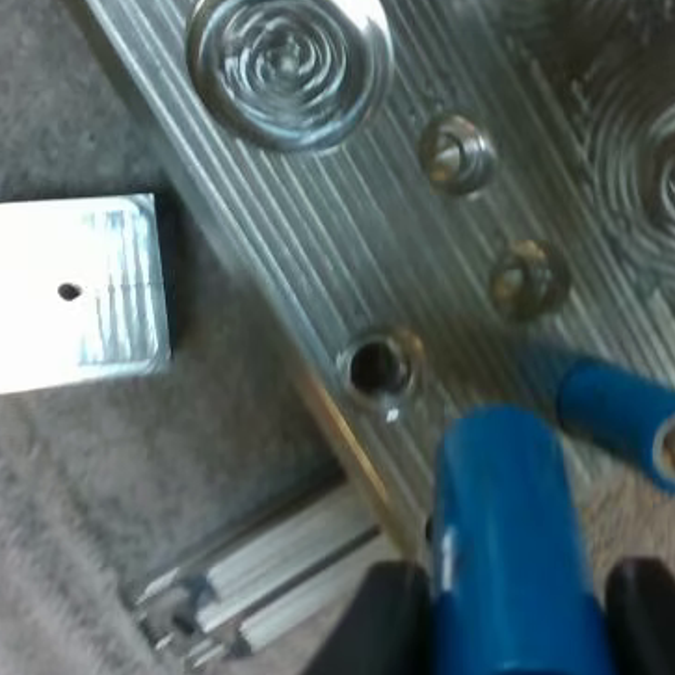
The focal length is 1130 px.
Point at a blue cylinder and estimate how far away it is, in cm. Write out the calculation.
Pixel: (607, 406)
Opposite edges: (626, 460), (662, 387)
Size in pixels = √((662 - 626)² + (460 - 387)²) = 81 px
Real size ≈ 1.5 cm
Depth = focal length · real size / size in pixels = 1130 · 1.5 / 81 = 20.9 cm
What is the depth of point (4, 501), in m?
0.27
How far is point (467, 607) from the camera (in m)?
0.10
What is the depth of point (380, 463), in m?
0.24
